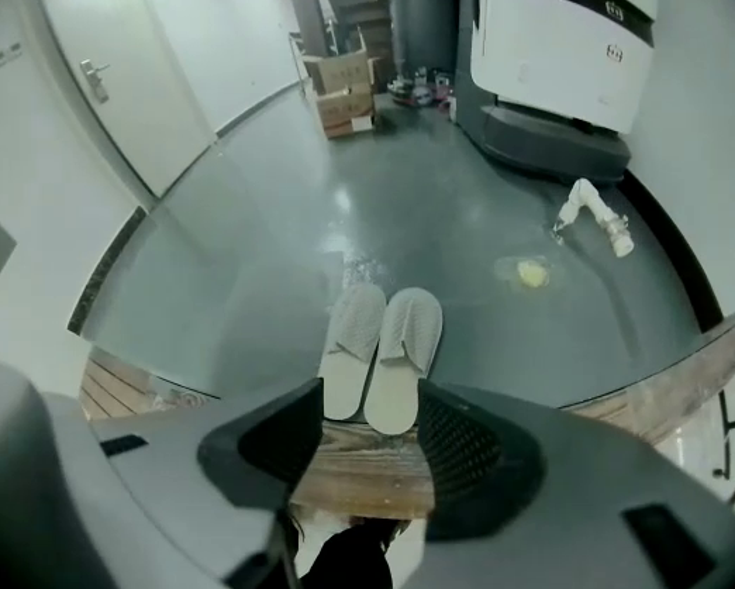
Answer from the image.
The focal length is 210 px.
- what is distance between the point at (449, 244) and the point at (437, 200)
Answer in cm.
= 18.2
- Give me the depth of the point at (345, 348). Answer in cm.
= 39.9
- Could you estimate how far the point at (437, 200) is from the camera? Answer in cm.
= 59.5
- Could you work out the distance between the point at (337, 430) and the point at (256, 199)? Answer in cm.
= 86.2
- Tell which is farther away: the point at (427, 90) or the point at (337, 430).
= point at (427, 90)
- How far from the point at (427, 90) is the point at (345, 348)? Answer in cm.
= 162.3
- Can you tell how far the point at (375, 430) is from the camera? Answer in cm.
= 33.9
